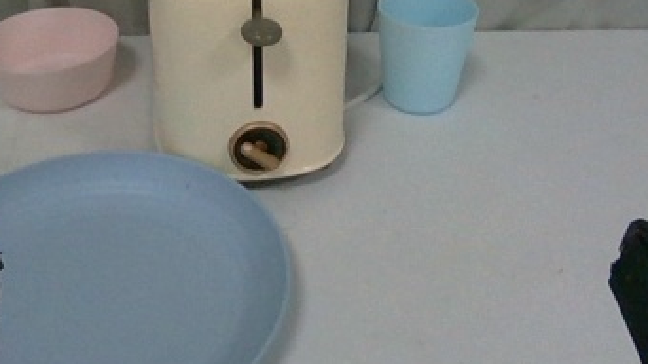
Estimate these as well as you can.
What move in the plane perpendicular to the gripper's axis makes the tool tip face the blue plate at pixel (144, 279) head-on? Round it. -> Translate 5 centimeters left and 25 centimeters down.
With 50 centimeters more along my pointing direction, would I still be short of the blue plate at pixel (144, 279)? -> no
